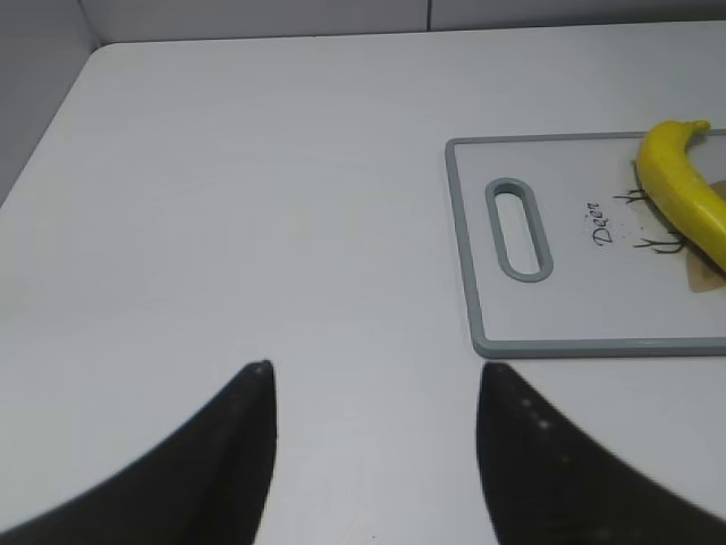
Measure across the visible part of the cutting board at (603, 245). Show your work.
Actual size ~ 17.1 cm
Edges: (460, 250), (688, 243)
Apparent size = sqrt((688 - 460)**2 + (250 - 243)**2) = 228 px
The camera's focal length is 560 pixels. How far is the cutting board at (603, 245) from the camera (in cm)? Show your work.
Depth = focal length * actual size / apparent size = 560 * 17.1 / 228 = 42.0 cm
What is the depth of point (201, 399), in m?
0.368
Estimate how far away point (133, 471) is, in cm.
7.8
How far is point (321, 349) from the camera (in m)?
0.389
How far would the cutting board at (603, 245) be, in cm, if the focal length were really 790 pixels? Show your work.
Depth = focal length * actual size / apparent size = 790 * 17.1 / 228 = 59.3 cm
